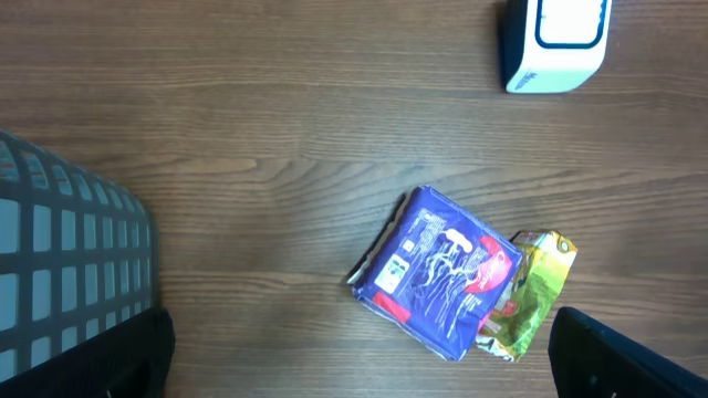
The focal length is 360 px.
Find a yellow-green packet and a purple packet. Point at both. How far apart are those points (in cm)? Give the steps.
Yellow-green packet: pixel (534, 287), depth ≈ 35.1 cm
Purple packet: pixel (431, 278), depth ≈ 33.7 cm
Difference across the image ≈ 10.5 cm
Depth difference = 35.1 - 33.7 = 1.4 cm
Total distance = √(difference across the image² + depth difference²) = √(10.5² + 1.4²) = 10.6 cm
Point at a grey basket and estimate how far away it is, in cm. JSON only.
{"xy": [77, 227], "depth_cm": 23.1}
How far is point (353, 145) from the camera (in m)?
0.410
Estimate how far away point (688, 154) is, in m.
0.435
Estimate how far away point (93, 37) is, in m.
0.405
